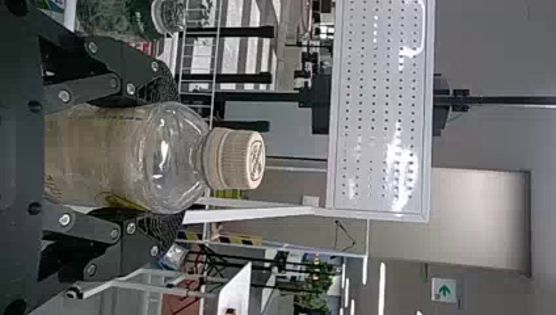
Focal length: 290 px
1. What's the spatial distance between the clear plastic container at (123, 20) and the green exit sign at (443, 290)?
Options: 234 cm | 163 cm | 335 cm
335 cm
